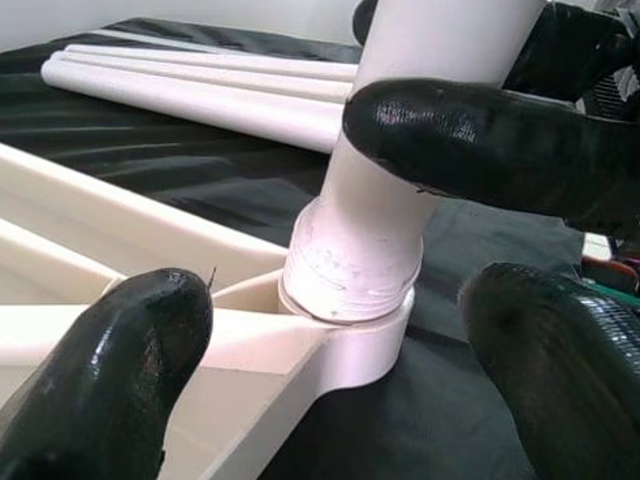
As far as I can tell, the spot at 275,437 is 199 millimeters from the camera.
From the lens, the spot at 596,446 is about 65 millimeters away.
The estimated depth of the spot at 442,411 from the camera is 227 millimeters.
As far as I can tell, the spot at 334,388 is 233 millimeters from the camera.
The nearer to the camera, of the spot at 545,416 and the spot at 388,284, is the spot at 545,416.
Measured point to point, the spot at 334,388 and the spot at 442,411 are 47 millimeters apart.
In the real scene, the spot at 388,284 and the spot at 275,437 are separated by 75 millimeters, point to point.
The range from the camera to the spot at 148,217 is 282 millimeters.
